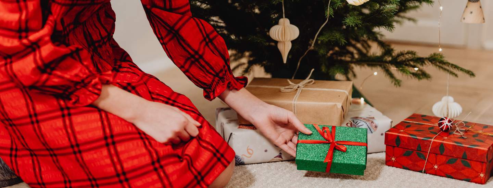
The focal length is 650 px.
### The kraft paper gift box at <305, 98>: how long?
28 cm end to end.

### Kindly provide the distance between the white wrapped gift at <247, 140> and the kraft paper gift box at <305, 98>.
About 19 cm apart.

### At what distance from the camera does the kraft paper gift box at <305, 98> appear?
It's 176 cm away.

### Sanity check: how long is the green glitter gift box at <332, 149> really?
Roughly 17 cm at its longest.

